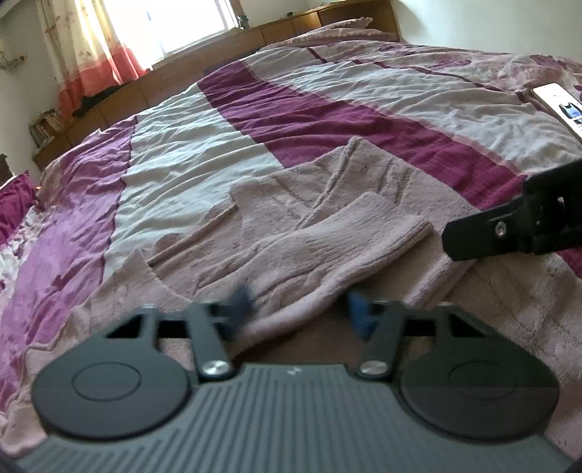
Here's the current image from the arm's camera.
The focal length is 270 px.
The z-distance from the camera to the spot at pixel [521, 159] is 0.207 metres.
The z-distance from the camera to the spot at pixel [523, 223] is 0.069 metres.
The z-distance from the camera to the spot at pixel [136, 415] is 0.038 metres.
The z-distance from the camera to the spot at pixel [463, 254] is 0.103 metres.
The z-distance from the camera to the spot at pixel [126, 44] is 1.667 metres.
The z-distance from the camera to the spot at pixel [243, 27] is 2.081 metres.
